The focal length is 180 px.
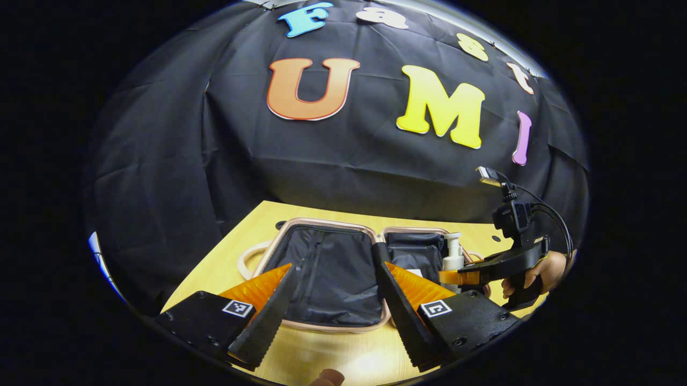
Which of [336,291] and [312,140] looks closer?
[336,291]

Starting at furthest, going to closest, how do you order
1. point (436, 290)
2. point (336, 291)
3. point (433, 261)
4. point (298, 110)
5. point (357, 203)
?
point (357, 203) > point (298, 110) > point (433, 261) > point (336, 291) > point (436, 290)

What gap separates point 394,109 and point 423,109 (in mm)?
92

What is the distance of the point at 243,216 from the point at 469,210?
874mm

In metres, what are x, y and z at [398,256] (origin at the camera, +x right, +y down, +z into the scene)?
(0.133, 0.167, 0.366)

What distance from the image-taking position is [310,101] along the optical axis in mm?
424

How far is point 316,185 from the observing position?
0.513m

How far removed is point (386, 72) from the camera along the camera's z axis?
376 millimetres

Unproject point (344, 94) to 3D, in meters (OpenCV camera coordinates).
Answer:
(0.005, -0.329, 0.413)

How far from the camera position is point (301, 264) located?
0.893ft

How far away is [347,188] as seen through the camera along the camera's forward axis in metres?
0.510

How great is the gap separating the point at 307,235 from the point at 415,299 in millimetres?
307

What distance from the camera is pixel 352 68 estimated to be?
381mm

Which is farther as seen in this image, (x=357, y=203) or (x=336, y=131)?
(x=357, y=203)

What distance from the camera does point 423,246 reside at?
42.1cm

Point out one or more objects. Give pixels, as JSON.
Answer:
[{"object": "counter", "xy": [322, 356]}]

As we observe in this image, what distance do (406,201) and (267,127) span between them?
1.697 feet

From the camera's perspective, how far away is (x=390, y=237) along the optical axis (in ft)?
1.347
